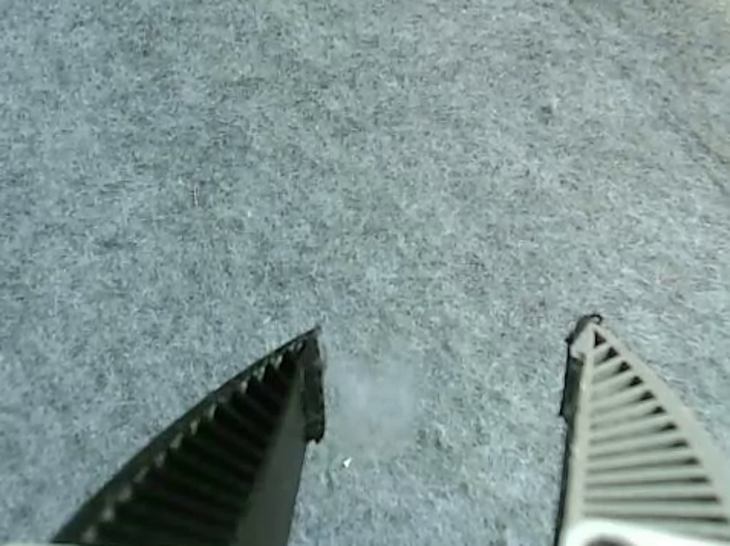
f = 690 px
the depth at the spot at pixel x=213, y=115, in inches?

8.7 in.

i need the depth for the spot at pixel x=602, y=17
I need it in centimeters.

24.3 cm.

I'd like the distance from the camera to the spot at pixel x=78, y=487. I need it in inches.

7.1 in.

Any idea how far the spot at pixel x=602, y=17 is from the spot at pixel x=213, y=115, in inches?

5.5 in.

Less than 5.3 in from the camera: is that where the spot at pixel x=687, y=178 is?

No.

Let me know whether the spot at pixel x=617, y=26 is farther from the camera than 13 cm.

Yes.

